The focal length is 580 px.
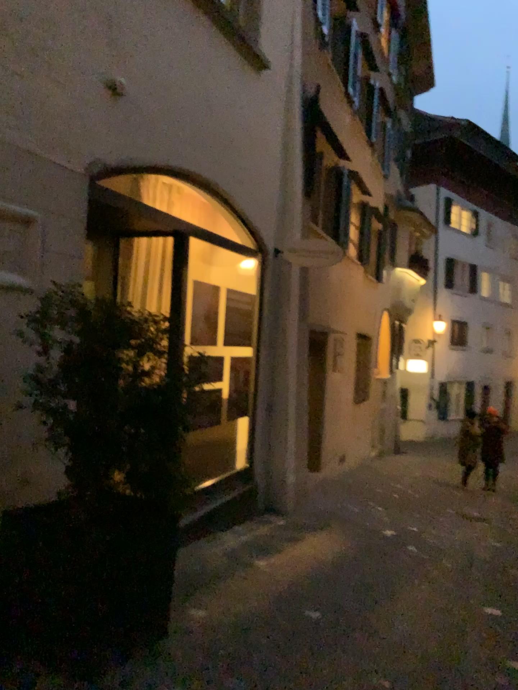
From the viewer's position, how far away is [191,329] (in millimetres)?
4684

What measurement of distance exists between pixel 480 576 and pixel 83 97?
14.6 ft

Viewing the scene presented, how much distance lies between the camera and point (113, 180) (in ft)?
11.4

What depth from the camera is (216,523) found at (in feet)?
16.2

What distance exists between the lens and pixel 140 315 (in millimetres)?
2775

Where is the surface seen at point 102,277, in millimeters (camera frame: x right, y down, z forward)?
(-1194, -460, 4422)

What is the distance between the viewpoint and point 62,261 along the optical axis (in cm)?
305

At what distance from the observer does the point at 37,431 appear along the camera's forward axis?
294 centimetres

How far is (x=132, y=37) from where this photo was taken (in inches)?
139

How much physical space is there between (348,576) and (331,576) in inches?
5.5

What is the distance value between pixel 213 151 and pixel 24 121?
78.4 inches

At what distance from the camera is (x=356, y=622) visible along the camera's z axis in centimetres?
330

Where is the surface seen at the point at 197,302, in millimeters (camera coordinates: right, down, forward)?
(-501, -292, 4727)

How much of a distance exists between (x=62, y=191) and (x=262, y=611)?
255 centimetres

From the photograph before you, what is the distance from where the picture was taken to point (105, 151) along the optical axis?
3328 millimetres

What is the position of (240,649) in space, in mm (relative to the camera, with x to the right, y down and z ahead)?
(-86, 1509, 2781)

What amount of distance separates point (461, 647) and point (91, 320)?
265cm
